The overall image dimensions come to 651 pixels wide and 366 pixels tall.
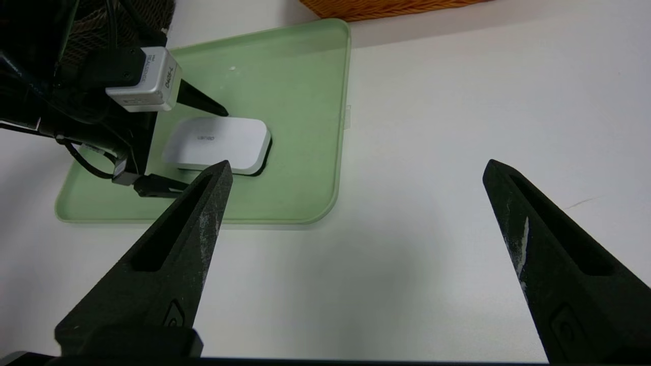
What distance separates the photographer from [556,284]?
7.4cm

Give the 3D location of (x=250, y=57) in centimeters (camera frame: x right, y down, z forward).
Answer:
(-10.4, -17.1, 44.1)

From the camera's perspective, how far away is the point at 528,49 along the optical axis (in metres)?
0.327

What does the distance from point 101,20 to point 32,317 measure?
366 millimetres

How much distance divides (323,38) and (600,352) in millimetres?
418

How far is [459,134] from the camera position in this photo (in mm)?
312

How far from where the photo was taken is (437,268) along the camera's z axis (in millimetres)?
270

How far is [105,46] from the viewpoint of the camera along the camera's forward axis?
0.475 metres

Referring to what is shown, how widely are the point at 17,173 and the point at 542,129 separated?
69.1cm

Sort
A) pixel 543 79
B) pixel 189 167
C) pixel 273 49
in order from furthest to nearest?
pixel 273 49 → pixel 189 167 → pixel 543 79

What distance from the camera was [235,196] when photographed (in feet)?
1.173

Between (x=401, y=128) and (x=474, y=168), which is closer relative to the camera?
(x=474, y=168)

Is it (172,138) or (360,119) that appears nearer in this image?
(360,119)

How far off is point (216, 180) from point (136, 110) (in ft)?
0.634

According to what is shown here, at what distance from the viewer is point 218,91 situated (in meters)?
0.433

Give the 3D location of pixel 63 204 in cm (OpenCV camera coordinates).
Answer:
(-35.0, 2.5, 43.2)

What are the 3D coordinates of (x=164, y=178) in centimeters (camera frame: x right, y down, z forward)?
(-15.5, -0.7, 31.2)

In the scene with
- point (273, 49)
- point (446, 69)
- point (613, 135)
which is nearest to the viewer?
point (613, 135)

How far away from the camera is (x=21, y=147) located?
52.0cm

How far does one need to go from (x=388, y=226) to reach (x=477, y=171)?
0.094 meters

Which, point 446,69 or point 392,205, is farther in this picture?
point 446,69

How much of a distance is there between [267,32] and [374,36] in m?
0.145

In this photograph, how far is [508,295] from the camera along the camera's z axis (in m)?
0.248
